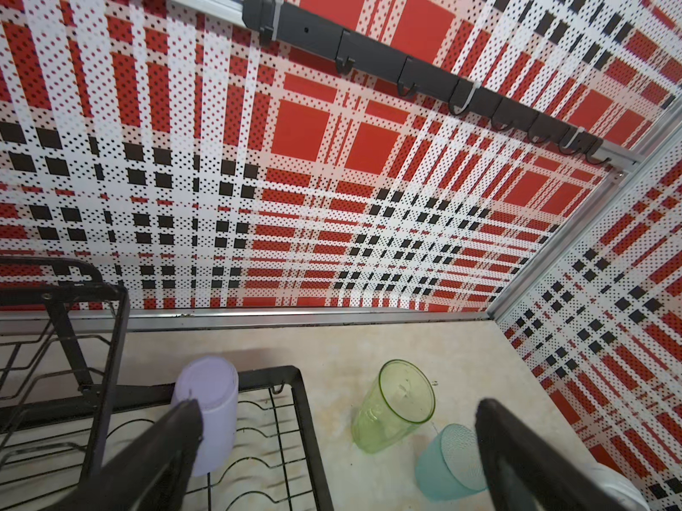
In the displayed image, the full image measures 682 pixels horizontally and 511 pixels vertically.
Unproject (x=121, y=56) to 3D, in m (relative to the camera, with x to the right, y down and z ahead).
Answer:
(-0.225, -0.191, 0.288)

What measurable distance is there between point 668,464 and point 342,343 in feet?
2.092

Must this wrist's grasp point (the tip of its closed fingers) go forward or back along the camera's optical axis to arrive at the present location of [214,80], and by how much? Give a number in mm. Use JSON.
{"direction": "forward", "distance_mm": 229}

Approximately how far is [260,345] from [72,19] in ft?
1.501

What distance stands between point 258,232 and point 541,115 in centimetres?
47.3

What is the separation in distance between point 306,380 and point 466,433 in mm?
260

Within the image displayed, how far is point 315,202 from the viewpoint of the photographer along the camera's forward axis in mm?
484

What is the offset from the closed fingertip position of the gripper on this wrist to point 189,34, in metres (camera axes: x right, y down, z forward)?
(-0.155, -0.263, 0.195)

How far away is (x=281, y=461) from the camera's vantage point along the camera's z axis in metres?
0.398

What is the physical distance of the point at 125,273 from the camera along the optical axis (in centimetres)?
47.0

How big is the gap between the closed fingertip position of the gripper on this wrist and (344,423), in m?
0.436

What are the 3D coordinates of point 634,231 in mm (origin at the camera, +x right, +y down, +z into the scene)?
(610, -48, 607)

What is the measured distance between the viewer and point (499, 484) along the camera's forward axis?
0.272ft

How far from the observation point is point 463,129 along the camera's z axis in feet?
1.513

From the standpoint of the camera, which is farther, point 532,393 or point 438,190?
point 532,393

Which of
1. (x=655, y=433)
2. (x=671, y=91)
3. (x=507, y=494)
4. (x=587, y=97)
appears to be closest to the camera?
(x=507, y=494)

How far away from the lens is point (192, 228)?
451 mm

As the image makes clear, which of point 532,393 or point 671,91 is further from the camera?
point 532,393

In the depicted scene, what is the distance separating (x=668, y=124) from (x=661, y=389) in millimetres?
473

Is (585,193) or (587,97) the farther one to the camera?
(585,193)

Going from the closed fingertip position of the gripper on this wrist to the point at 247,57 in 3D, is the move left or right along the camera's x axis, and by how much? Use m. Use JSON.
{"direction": "left", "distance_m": 0.103}

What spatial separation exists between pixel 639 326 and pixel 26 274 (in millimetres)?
1089

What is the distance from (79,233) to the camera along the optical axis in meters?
0.399

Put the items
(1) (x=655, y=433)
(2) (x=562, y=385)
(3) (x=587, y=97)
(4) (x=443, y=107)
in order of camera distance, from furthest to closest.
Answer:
(2) (x=562, y=385) > (1) (x=655, y=433) > (3) (x=587, y=97) > (4) (x=443, y=107)

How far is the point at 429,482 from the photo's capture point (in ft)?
1.389

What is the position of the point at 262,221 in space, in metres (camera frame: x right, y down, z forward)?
(-0.131, -0.054, 0.480)

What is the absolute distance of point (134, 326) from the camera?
489mm
